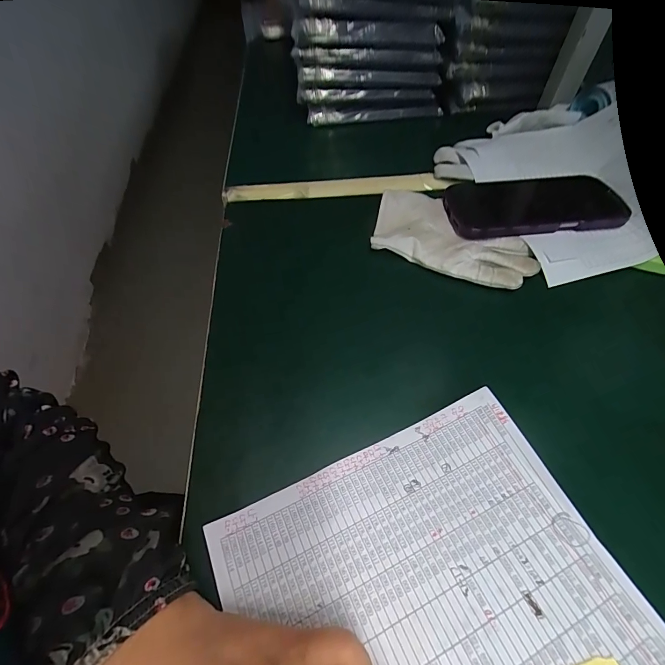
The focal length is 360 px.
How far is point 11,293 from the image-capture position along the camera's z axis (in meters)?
1.259

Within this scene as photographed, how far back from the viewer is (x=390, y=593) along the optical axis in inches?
7.83

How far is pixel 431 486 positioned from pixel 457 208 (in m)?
0.277

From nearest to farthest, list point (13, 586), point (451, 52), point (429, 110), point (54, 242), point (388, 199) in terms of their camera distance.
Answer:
point (13, 586)
point (388, 199)
point (451, 52)
point (429, 110)
point (54, 242)

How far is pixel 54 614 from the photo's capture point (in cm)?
16.1

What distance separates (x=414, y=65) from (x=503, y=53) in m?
0.118

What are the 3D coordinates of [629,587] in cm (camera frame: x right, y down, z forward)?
(16.4, 14.0, 20.0)

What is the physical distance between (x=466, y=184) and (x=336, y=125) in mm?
230

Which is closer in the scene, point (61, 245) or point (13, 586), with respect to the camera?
point (13, 586)

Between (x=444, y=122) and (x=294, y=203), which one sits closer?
(x=294, y=203)

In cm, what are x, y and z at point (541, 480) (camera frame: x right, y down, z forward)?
(13.3, 9.4, 23.0)

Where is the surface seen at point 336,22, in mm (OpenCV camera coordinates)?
(6, -402, 470)

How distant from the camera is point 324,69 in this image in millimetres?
489

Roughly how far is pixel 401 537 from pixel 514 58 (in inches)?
23.44

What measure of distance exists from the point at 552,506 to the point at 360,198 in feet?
1.082

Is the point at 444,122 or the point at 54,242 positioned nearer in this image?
the point at 444,122

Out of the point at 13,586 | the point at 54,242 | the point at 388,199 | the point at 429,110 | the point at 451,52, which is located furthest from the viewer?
the point at 54,242

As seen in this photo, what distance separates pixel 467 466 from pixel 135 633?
19.7 centimetres

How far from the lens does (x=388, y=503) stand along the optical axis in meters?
0.224

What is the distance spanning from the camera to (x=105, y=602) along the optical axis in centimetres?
16.2

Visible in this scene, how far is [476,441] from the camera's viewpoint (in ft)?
0.801

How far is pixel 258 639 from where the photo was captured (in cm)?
16.9

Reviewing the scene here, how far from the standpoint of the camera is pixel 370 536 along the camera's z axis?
0.702 feet
